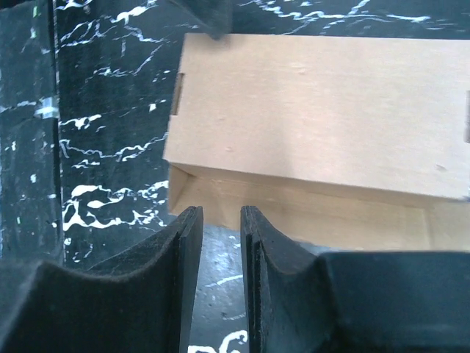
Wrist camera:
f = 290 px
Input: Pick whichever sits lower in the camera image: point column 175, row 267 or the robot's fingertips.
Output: point column 175, row 267
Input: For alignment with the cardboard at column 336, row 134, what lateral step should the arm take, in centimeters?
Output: right 6.9 centimeters
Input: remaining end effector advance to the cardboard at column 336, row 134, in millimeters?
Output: about 46 millimeters
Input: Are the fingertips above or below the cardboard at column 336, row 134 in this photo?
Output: below
